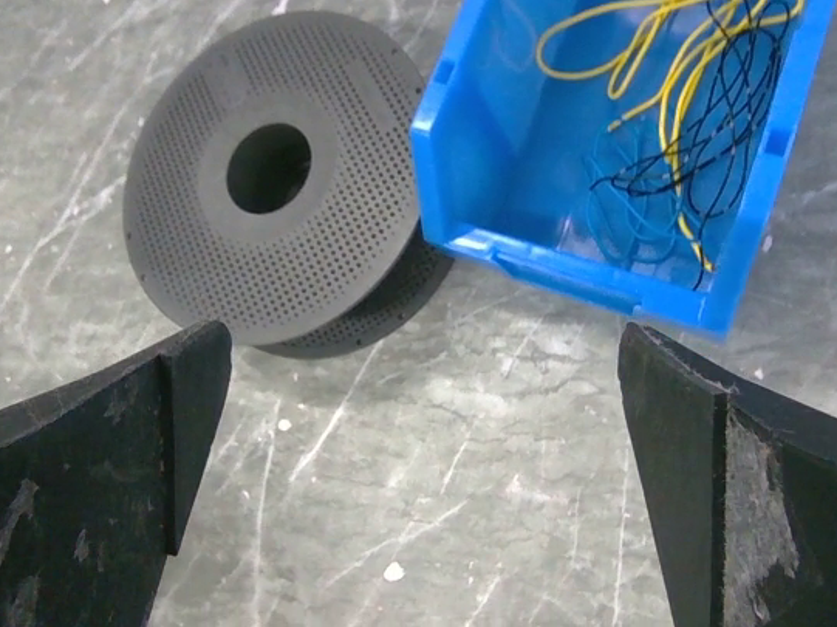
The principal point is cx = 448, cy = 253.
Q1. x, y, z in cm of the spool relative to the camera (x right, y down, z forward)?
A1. (-10.6, -4.0, 41.0)

